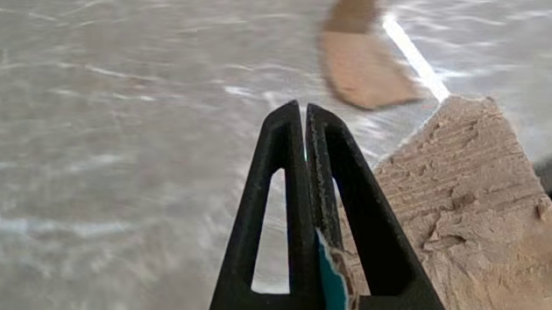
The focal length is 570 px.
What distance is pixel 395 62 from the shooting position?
1.314 ft

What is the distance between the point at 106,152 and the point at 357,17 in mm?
210

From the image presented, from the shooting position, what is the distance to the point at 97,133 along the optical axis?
0.30 meters

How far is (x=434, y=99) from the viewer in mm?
396

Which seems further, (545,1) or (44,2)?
(545,1)

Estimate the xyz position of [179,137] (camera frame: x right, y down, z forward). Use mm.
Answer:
(-56, -10, 316)

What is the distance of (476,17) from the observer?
459 mm

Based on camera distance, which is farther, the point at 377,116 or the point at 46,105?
the point at 377,116

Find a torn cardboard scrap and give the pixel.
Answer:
(481,236)

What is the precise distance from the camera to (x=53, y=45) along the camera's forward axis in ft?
1.04

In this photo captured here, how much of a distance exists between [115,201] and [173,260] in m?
0.04

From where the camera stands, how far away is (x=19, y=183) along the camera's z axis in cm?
27.2

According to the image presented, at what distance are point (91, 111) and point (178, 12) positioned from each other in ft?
0.32

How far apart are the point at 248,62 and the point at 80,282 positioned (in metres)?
0.17

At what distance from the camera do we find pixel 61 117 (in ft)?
0.96

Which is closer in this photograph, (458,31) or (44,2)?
(44,2)

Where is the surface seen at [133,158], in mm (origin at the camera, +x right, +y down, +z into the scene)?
(-77, 2, 299)

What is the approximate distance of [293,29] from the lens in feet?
1.27
